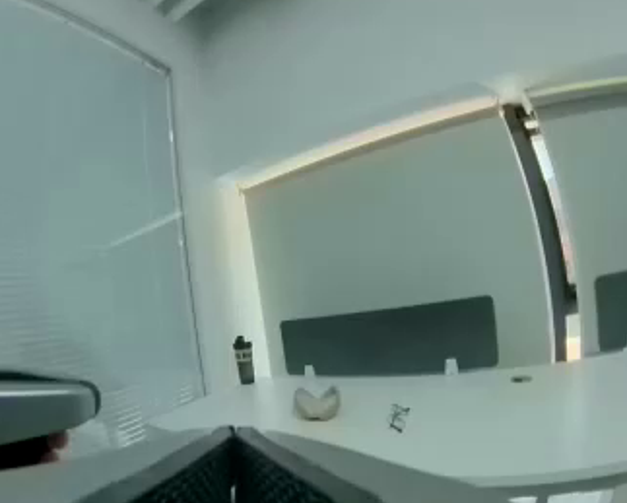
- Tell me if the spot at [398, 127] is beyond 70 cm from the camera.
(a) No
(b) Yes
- b
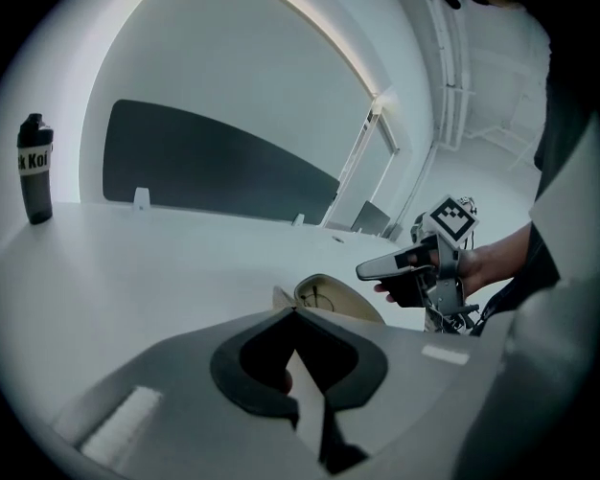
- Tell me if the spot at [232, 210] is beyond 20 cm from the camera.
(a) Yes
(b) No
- a
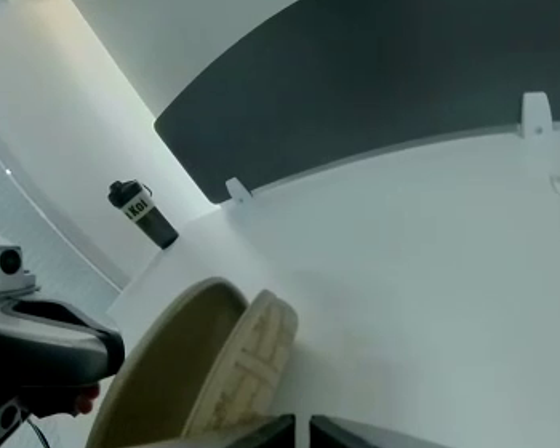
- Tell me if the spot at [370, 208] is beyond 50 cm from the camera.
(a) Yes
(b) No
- b
